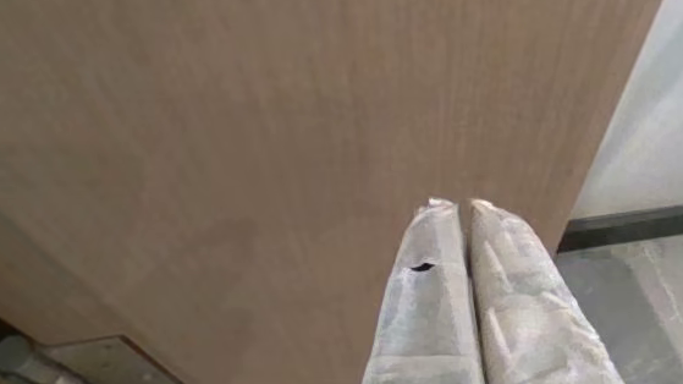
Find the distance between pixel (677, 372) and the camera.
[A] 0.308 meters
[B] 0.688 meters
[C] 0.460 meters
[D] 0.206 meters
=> [B] 0.688 meters
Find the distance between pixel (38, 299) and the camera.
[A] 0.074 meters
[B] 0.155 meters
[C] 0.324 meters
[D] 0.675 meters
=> [C] 0.324 meters
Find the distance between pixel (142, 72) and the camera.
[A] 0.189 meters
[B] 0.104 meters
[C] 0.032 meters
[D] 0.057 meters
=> [A] 0.189 meters
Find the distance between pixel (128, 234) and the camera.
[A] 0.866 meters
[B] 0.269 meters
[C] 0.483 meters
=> [B] 0.269 meters
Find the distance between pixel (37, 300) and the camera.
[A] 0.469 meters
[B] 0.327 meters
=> [B] 0.327 meters
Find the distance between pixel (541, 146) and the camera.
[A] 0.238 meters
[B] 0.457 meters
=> [A] 0.238 meters
